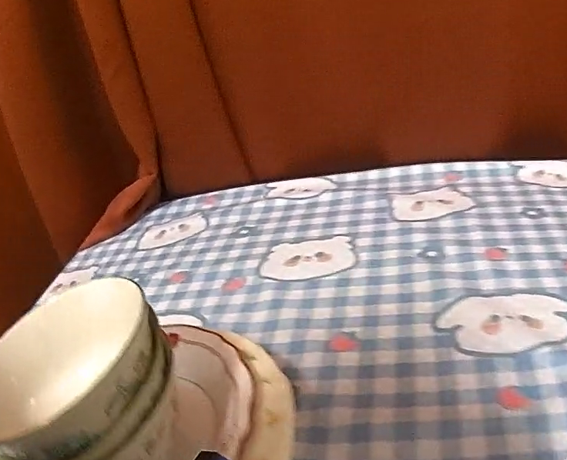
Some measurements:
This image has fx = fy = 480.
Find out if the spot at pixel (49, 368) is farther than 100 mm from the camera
yes
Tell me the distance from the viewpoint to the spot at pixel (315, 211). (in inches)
23 in
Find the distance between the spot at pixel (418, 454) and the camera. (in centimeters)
26 cm
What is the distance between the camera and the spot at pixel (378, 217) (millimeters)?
535 mm
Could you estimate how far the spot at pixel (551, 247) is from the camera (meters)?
0.42 m
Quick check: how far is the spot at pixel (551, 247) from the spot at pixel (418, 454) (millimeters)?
272 mm
